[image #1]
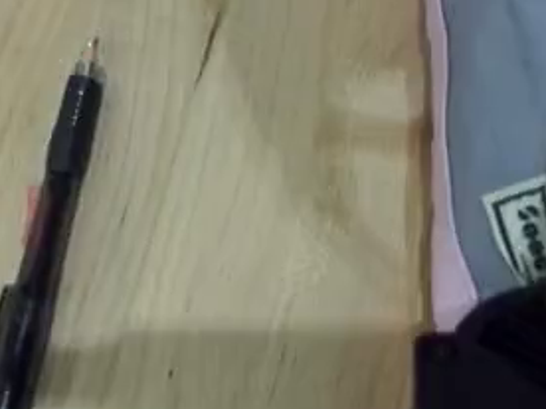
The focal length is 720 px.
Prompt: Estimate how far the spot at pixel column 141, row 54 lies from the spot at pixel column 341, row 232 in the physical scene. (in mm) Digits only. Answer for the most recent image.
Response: 96

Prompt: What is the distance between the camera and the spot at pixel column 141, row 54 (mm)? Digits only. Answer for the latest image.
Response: 275

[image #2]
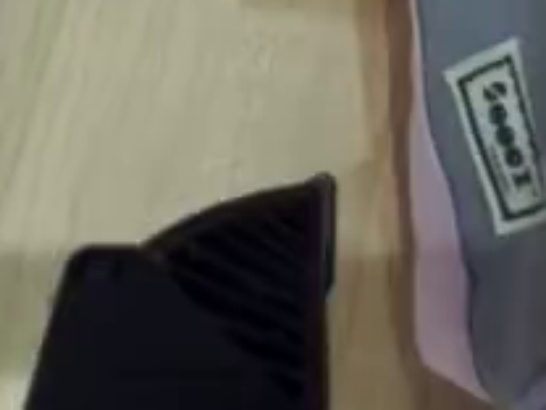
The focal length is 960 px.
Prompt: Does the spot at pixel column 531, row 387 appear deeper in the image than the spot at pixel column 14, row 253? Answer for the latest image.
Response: no

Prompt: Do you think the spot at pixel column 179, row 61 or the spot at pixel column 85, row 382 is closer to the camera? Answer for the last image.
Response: spot at pixel column 85, row 382

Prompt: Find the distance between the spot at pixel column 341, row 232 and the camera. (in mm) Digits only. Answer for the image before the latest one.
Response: 252

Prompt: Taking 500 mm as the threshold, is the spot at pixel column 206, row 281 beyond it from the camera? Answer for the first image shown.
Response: no

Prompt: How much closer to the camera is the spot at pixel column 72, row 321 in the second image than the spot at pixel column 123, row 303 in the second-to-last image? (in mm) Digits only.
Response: 119

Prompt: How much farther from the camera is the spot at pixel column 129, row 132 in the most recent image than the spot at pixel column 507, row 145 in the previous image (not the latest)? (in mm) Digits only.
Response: 63

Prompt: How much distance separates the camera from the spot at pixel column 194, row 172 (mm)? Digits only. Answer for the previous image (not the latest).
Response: 261

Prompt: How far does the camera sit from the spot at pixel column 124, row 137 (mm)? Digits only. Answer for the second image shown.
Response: 253

